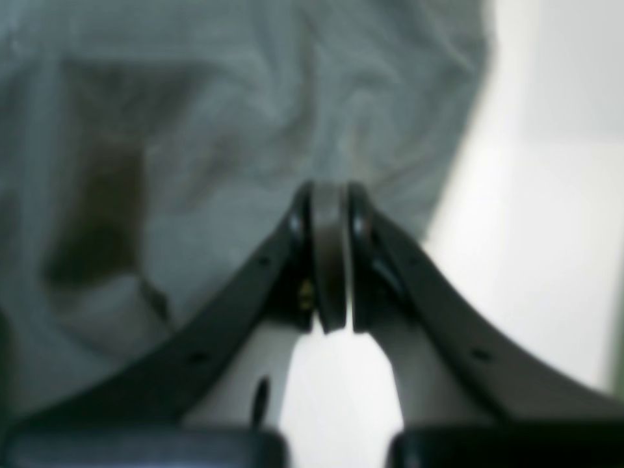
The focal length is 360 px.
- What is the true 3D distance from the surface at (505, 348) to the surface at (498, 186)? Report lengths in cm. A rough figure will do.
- 19 cm
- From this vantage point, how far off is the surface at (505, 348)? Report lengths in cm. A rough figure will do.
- 6 cm
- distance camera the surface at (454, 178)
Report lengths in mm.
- 214 mm
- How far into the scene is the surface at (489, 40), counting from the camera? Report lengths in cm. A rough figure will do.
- 23 cm
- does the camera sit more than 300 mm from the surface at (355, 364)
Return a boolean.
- False
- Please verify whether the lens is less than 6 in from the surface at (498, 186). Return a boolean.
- False
